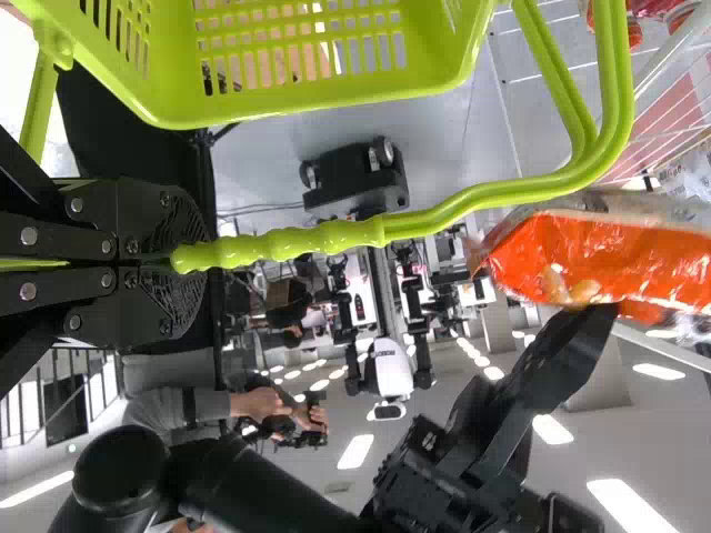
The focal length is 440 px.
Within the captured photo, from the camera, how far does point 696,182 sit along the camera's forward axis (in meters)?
0.471

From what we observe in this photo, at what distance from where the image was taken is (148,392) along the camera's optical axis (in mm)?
1092

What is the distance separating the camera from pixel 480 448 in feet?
1.011

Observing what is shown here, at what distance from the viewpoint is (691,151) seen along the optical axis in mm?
471

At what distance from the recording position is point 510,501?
357mm

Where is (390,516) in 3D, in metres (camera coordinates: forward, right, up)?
(0.403, 0.033, -0.237)

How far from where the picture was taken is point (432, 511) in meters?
0.384

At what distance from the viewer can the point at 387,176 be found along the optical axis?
7.631 feet

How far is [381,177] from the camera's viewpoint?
233.5 centimetres

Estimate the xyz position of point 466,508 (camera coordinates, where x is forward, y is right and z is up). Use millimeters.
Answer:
(377, 97, -214)

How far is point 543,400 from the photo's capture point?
0.922 ft

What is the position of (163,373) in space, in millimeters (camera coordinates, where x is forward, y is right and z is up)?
(1098, -483, -282)
